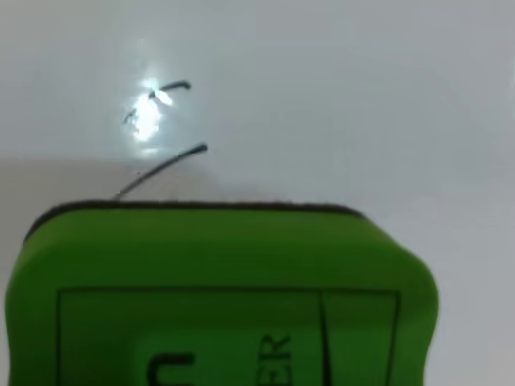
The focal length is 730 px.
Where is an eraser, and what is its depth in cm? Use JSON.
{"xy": [221, 374], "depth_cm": 9.5}
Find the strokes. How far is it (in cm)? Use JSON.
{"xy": [162, 168], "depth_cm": 25.5}
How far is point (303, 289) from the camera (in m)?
0.097
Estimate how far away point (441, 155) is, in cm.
27.1
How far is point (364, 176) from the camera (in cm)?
26.7
